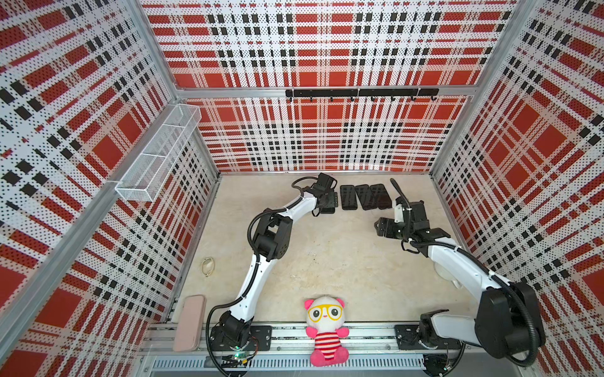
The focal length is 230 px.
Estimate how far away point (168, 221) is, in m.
0.880
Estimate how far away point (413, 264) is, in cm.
92.2
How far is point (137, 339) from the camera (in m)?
0.724
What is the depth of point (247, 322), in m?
0.664
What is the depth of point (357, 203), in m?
1.100
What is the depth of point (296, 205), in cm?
72.5
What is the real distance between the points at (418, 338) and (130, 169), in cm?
101.3
